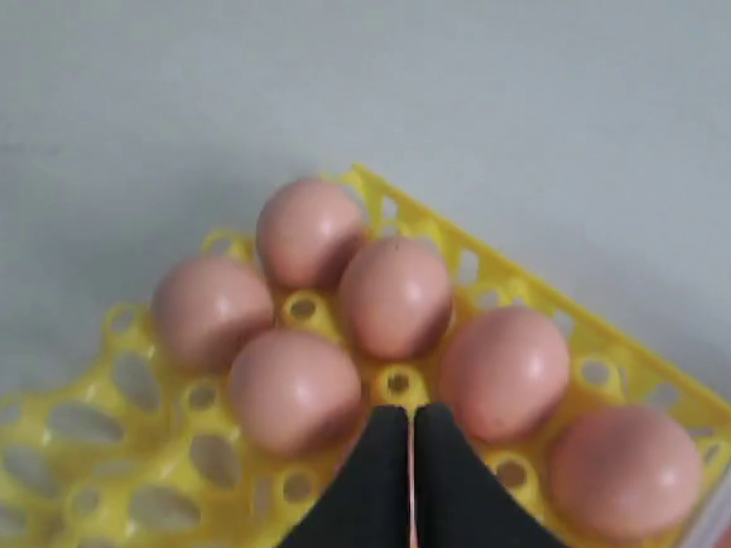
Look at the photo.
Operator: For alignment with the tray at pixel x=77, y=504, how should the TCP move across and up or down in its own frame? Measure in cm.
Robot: 10.2cm to the left / 6.1cm down
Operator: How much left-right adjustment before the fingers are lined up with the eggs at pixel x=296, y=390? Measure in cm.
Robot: 3.2cm to the left
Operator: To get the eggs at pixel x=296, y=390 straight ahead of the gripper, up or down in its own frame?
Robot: down
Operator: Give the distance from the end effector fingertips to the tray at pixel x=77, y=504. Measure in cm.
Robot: about 13.3cm
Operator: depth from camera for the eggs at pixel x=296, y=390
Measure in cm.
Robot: about 18.3cm
